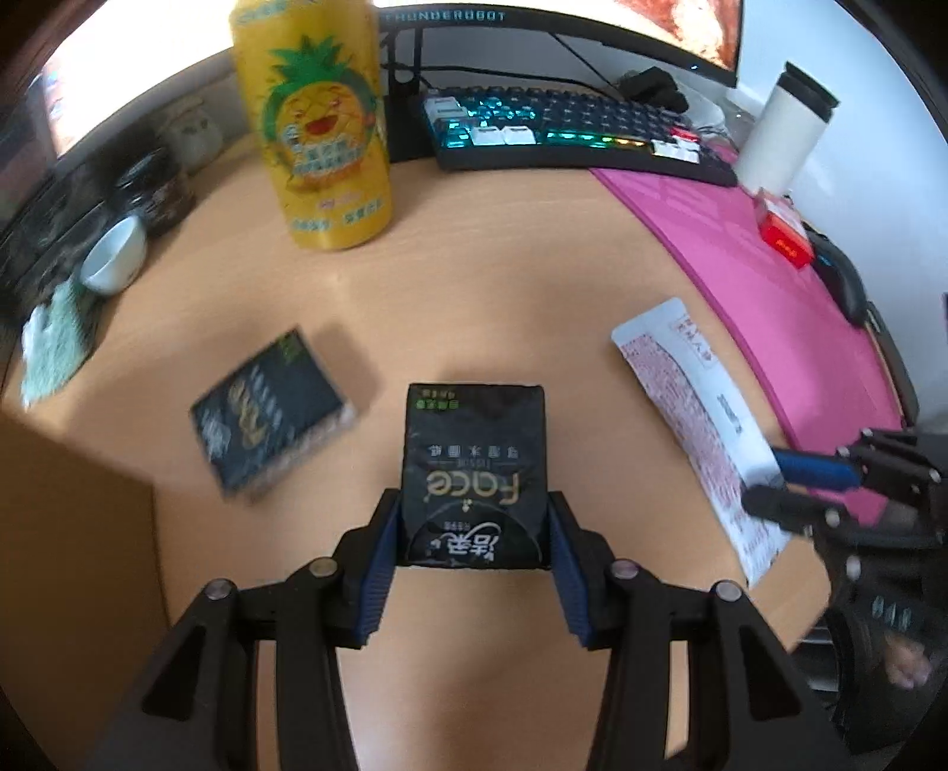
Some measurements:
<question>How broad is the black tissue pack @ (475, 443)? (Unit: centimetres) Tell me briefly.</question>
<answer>Around 4.3 centimetres, I'd say.</answer>
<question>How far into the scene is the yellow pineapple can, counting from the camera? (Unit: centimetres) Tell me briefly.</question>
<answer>Estimated at 10.1 centimetres.</answer>
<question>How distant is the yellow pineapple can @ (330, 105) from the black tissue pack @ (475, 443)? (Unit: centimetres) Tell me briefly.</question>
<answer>About 14.1 centimetres, straight-line.</answer>
